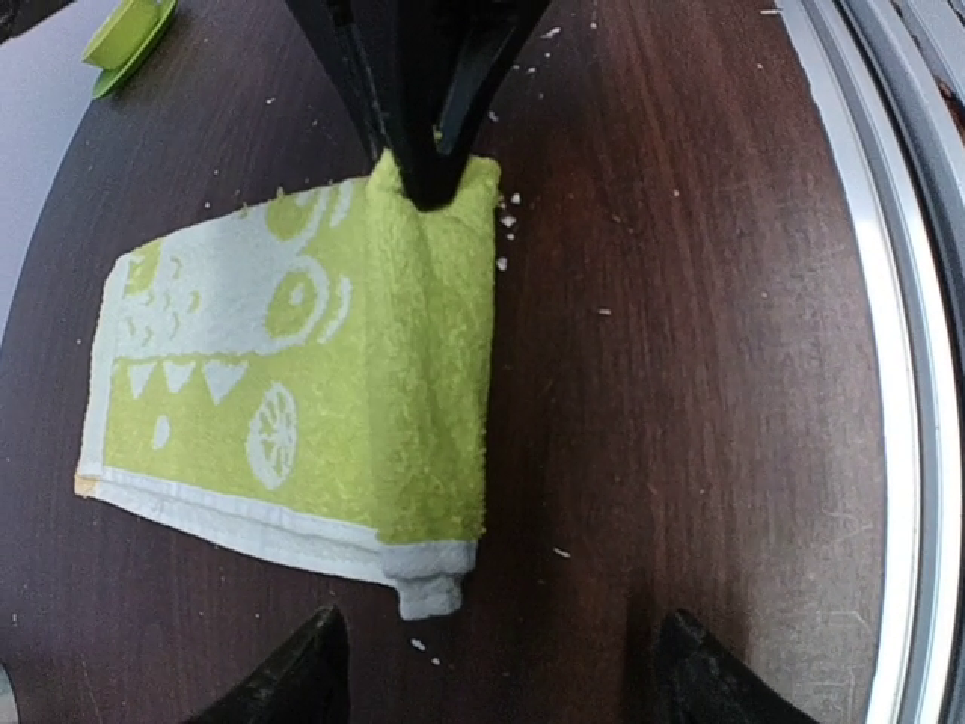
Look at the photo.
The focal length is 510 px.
Prompt: Going 1.6 inches along the direction the fingers point: short of the towel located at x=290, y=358 still?
Response: yes

Prompt: Need to align with the towel: what's my horizontal and vertical correction? (in inches) A rough figure will do. Tell me briefly.
Response: Shift 3 inches to the left and 1 inch up.

